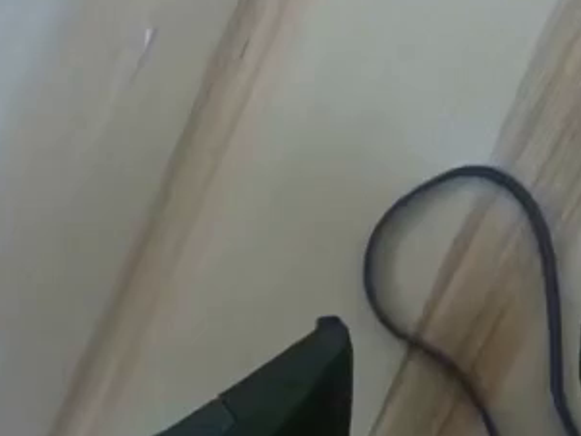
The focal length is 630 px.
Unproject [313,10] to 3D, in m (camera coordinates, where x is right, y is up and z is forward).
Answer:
(0.005, 0.040, 0.122)

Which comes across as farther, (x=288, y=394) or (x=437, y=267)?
(x=437, y=267)

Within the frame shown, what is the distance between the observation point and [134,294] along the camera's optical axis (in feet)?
0.406

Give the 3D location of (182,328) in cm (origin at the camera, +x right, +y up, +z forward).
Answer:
(-2.0, -2.1, 12.3)

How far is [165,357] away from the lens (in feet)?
0.403

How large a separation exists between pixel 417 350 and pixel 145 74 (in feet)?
0.240

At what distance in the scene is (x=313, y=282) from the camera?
0.120 meters

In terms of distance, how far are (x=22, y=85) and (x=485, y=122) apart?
0.087 meters

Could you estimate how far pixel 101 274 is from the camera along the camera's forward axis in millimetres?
124

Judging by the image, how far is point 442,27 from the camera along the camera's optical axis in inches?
4.69

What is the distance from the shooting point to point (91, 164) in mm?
125

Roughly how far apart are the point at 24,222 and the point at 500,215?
0.293ft

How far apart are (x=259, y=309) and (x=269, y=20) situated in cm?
5.5

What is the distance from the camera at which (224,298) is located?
12.2 cm

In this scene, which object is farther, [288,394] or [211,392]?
[211,392]

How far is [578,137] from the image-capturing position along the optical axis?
0.379 feet

